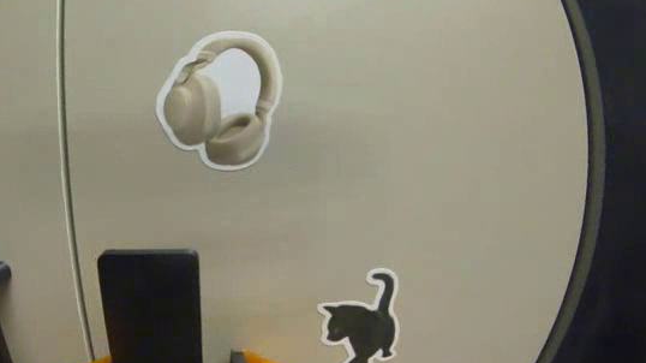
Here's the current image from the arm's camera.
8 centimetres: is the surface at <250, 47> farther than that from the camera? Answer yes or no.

yes

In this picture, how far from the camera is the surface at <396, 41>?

14.9 centimetres

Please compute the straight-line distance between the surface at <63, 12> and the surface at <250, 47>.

7.6 centimetres

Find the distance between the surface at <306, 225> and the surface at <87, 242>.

8.4 centimetres

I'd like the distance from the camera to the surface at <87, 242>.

12.2 centimetres

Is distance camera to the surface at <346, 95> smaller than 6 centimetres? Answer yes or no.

no

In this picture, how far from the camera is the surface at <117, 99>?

12.0 centimetres

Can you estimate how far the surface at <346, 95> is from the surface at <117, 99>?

8.6 centimetres

